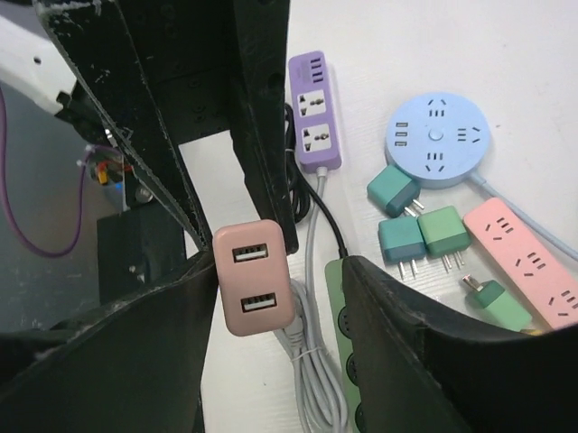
Compared with the right side of the image, does the left side show more or less of the round blue socket?
Less
Which would leave less of the scene visible when the robot holds it up to its camera, the round blue socket or the plug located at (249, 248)?
The round blue socket
If this photo were mirrored side-to-side, on which side of centre would the round blue socket be: left or right?
Left
Could a hand that only just wraps around the plug manage to wrap around the round blue socket?
No
Suppose the green power strip and the plug were aligned directly in front of the lens, one behind the other. Which would hide the other, the green power strip or the plug?
The plug
